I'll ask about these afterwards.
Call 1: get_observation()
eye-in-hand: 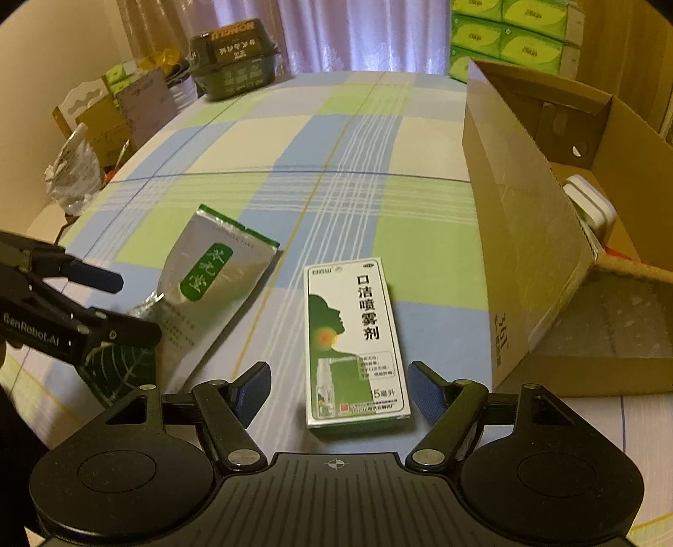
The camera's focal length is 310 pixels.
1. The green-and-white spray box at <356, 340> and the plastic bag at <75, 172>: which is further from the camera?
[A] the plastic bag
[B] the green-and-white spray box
A
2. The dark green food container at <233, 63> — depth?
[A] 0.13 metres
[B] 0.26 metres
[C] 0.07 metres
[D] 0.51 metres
D
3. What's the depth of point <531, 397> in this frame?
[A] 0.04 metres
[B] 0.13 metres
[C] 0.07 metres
C
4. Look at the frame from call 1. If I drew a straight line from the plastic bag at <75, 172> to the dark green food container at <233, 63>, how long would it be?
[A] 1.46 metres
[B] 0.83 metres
B
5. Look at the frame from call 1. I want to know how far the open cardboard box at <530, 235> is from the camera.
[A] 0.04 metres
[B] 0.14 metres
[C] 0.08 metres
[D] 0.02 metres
B
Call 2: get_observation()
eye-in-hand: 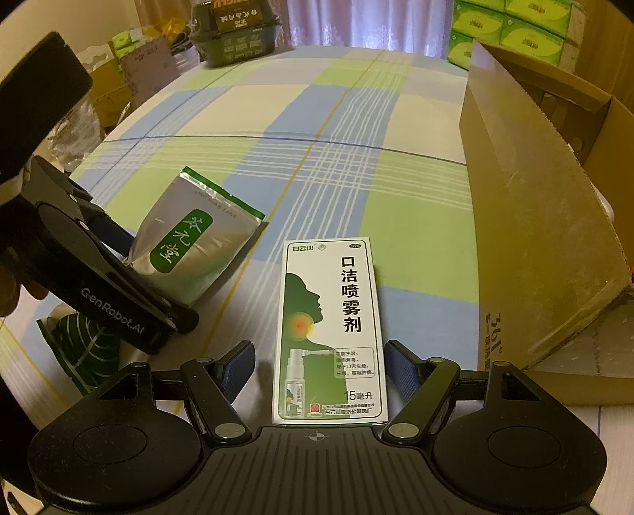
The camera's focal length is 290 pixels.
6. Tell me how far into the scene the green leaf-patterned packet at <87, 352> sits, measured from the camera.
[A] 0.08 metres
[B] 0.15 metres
B
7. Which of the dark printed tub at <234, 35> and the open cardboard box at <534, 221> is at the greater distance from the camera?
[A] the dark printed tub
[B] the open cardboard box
A
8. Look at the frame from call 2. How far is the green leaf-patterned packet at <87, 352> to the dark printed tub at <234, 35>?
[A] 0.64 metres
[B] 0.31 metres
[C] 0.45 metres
A
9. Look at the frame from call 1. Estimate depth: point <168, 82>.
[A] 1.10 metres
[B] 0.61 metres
A
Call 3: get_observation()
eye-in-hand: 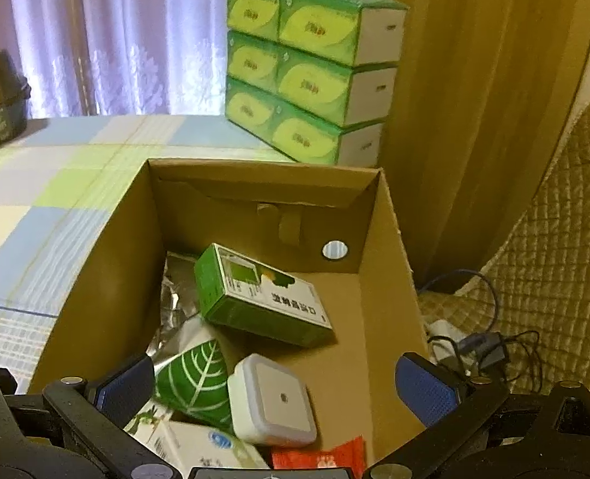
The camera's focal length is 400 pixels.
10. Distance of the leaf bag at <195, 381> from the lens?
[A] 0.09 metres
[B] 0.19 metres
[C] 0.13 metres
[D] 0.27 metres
D
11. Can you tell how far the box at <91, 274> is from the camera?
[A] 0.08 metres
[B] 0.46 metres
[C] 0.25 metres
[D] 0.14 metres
C
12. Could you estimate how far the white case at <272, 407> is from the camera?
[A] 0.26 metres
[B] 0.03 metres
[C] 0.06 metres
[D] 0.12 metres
A
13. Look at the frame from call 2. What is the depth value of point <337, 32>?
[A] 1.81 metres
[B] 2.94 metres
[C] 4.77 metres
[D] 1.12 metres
D
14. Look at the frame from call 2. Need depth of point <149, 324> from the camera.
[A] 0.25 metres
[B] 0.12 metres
B
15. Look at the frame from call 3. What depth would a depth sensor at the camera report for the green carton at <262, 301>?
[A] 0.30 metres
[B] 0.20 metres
A
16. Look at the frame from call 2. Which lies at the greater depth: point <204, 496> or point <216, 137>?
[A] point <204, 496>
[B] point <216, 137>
B
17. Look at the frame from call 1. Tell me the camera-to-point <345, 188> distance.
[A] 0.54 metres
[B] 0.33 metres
B
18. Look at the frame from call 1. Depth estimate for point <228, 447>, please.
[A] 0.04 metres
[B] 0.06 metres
B
